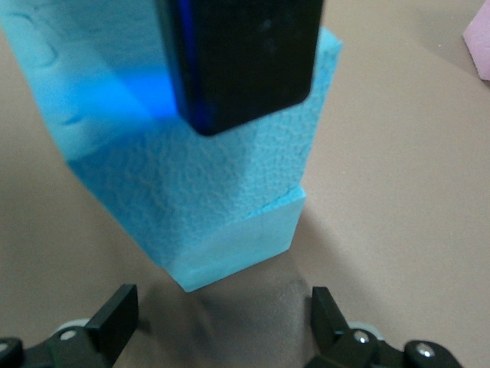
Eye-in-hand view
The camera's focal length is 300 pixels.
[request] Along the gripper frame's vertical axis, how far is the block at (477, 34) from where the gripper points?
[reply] up: 17.4 centimeters
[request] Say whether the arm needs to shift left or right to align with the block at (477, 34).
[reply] right
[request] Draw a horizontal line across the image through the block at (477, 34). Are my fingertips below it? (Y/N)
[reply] Y
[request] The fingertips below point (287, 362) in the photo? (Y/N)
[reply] N
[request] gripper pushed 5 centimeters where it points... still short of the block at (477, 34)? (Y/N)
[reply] Y
